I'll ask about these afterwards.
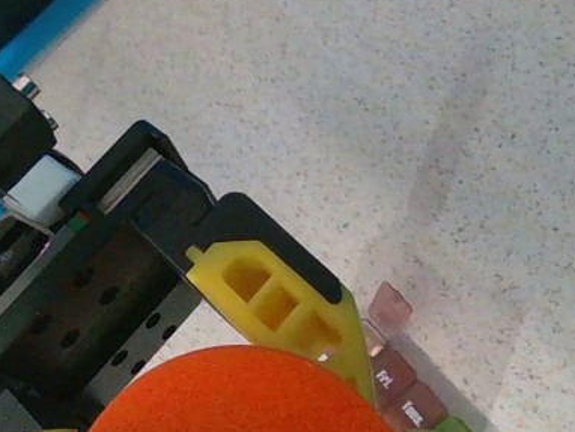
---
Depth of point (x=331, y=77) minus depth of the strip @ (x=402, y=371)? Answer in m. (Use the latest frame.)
approximately 0.137 metres
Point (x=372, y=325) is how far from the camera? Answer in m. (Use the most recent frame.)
approximately 0.421 metres
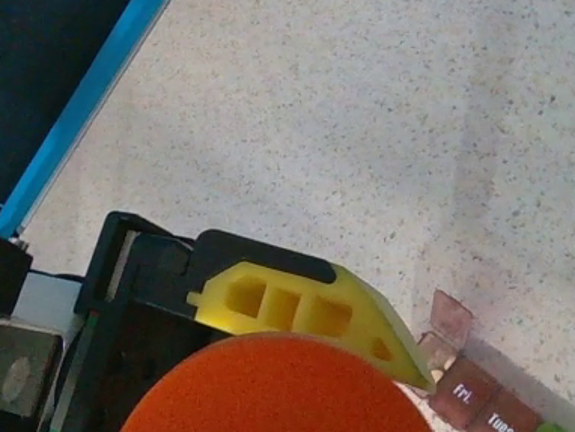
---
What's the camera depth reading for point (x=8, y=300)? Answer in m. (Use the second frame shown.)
approximately 0.130 metres
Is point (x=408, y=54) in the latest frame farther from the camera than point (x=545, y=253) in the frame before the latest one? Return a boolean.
true
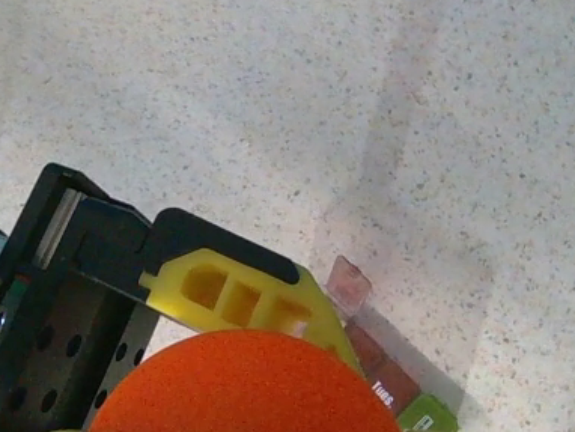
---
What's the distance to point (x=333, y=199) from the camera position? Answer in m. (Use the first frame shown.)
approximately 0.484 metres
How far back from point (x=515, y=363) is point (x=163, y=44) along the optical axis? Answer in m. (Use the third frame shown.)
approximately 0.144 metres
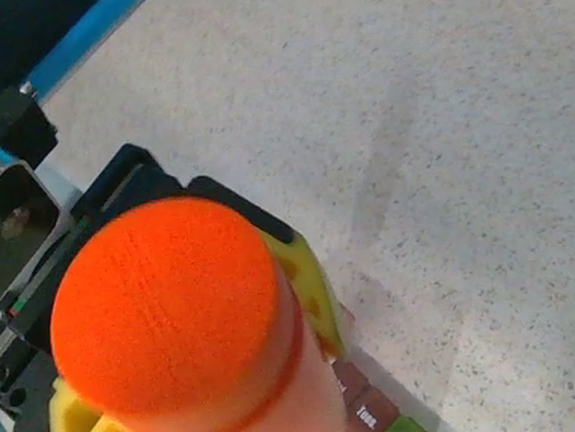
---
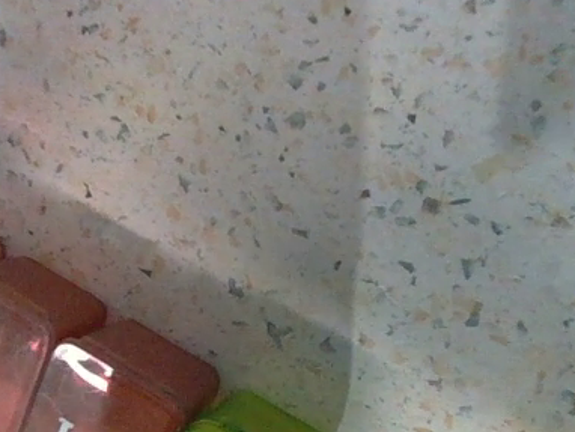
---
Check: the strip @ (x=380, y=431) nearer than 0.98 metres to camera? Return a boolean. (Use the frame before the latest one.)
true
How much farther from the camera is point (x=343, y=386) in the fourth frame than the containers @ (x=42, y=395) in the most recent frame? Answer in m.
0.309 metres
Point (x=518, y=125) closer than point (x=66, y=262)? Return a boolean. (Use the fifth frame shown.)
true
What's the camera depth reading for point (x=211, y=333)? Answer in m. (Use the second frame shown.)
approximately 0.195 metres
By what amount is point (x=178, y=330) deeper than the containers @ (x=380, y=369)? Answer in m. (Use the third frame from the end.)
approximately 0.068 metres
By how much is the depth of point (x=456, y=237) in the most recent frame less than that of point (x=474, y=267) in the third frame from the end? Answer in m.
0.276 metres
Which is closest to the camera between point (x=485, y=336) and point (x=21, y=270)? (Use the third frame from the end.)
point (x=21, y=270)
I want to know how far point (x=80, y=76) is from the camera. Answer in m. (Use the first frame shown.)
approximately 0.622 metres
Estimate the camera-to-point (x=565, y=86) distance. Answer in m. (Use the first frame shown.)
approximately 0.469 metres
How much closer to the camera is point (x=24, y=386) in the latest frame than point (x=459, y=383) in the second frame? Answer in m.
0.261 metres
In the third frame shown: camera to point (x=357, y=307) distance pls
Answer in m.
approximately 0.363 metres
